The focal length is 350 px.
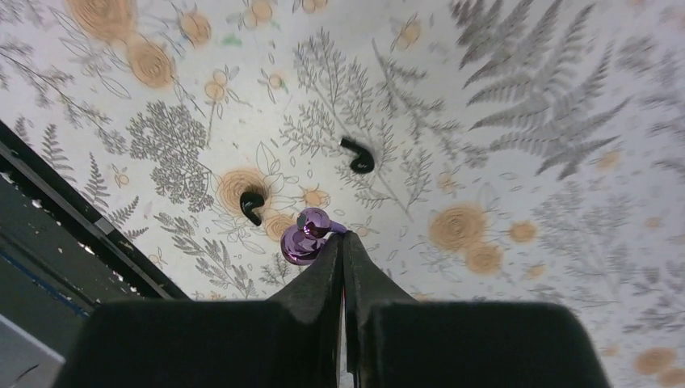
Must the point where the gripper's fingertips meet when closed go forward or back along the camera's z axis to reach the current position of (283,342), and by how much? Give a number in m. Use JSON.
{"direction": "back", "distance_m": 0.115}

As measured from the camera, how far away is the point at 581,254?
0.300 metres

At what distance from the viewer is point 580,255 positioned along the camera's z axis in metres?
0.300

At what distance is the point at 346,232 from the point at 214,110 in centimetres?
15.3

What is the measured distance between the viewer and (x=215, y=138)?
25.0 centimetres

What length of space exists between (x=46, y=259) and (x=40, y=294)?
40 millimetres

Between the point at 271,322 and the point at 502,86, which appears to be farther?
the point at 502,86

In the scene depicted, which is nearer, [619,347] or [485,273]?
[485,273]

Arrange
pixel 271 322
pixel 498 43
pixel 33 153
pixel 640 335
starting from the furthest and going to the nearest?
pixel 640 335
pixel 33 153
pixel 498 43
pixel 271 322

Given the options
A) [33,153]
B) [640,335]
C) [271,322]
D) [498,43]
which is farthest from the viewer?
[640,335]

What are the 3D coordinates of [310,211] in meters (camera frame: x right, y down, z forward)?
(-0.015, 0.006, 0.147)

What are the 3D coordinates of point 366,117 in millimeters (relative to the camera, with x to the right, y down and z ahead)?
(14, -56, 245)

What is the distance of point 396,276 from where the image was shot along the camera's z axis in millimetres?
307

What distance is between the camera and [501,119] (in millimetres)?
247

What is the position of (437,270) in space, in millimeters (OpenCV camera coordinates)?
(80, 63, 305)

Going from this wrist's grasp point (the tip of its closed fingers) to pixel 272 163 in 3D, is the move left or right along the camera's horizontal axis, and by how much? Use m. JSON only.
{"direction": "left", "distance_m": 0.053}

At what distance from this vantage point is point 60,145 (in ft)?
0.822

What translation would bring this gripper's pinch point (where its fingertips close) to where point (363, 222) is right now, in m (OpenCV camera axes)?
(0.015, 0.002, 0.133)

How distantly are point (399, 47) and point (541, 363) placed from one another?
226 millimetres

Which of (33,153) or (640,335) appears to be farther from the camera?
(640,335)

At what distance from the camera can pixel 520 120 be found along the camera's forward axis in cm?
24.8

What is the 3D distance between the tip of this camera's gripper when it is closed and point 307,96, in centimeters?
12.7

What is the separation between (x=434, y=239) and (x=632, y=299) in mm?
206

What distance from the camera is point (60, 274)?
0.301 meters

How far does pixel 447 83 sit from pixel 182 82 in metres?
0.178

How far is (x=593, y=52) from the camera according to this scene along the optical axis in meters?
0.228
